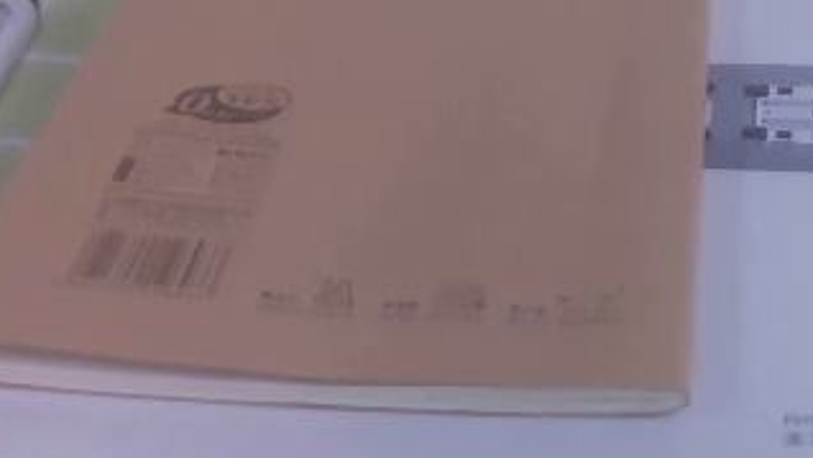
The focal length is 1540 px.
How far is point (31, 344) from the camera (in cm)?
28.5
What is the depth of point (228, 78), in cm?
35.0
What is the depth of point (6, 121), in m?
0.400
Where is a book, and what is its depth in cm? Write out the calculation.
Location: (371, 152)
Endpoints: (55, 112), (701, 147)
Apparent size = √((701 - 55)² + (147 - 112)²) = 647 px
Real size ≈ 14.0 cm
Distance = focal length · real size / apparent size = 1540 · 14.0 / 647 = 33.3 cm
